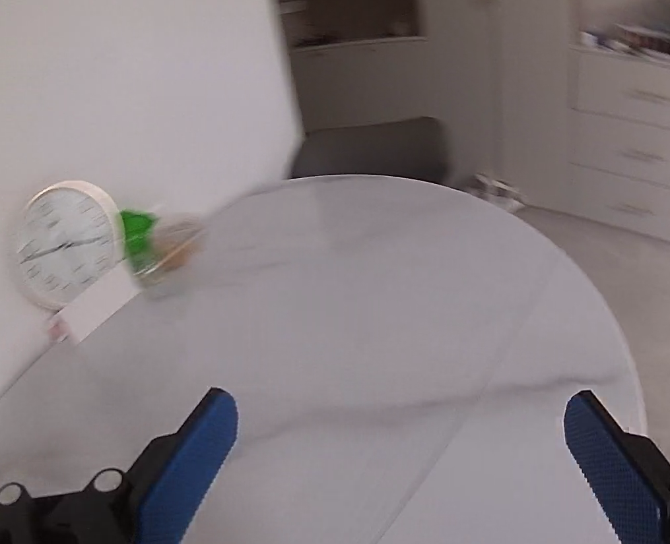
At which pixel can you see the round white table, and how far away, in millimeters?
(341, 319), 623 millimeters

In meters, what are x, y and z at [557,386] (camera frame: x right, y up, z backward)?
(0.270, -0.141, -0.431)

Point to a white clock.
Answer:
[67,240]

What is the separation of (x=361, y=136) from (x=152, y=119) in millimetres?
579

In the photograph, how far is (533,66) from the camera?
157.9 cm

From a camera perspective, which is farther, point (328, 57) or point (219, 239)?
point (328, 57)

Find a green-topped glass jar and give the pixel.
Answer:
(156,252)

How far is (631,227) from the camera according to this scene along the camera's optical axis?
1663 mm

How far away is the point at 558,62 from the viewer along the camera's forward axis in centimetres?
148.0

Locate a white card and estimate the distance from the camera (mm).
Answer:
(97, 311), 766 mm

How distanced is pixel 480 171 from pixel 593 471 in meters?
2.27

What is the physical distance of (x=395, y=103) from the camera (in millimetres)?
2251

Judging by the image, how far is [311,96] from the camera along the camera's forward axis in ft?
8.71

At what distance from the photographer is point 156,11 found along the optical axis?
0.73 metres

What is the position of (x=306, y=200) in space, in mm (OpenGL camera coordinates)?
(-71, 173, -981)

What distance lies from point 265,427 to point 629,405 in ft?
1.51

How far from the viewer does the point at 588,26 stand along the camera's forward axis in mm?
1412

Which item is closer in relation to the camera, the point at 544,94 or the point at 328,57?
the point at 544,94

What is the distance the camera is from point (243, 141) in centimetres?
105.7

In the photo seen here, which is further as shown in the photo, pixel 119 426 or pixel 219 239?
pixel 219 239

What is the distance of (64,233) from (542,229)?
2.03 m
